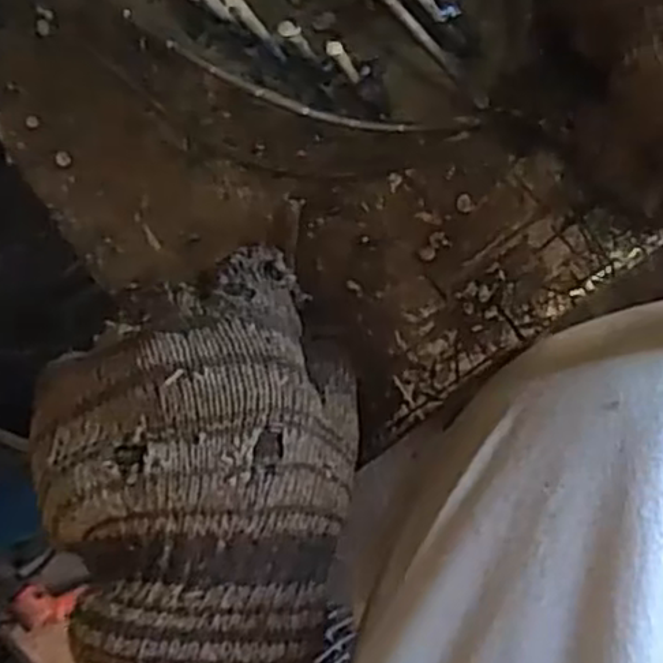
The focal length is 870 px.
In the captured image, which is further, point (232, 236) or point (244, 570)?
point (232, 236)

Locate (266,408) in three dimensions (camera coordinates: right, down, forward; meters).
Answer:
(-0.020, 0.025, 0.310)

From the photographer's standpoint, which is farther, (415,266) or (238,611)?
(415,266)

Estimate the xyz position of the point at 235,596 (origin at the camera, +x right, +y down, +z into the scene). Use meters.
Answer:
(-0.028, 0.081, 0.293)

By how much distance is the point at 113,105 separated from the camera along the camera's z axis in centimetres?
41.9

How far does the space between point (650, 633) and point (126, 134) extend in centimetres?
31.9

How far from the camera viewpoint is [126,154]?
41.9 cm

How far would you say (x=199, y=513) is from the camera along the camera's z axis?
297 mm

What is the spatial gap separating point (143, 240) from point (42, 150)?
0.067 m

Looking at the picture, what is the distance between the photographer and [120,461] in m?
0.304

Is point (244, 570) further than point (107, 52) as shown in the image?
No

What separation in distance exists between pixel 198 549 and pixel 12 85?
0.256 metres

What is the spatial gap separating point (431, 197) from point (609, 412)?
14.4cm

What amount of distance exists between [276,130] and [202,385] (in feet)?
0.469

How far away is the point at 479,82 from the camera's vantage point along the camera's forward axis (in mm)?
366

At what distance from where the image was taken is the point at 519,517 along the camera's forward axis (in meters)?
0.261

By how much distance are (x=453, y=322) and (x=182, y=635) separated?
0.545ft

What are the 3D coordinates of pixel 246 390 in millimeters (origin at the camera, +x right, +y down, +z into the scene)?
(-27, 18, 309)

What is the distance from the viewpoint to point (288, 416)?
31.3 centimetres

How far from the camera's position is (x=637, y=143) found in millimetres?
296

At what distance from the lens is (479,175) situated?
374 mm
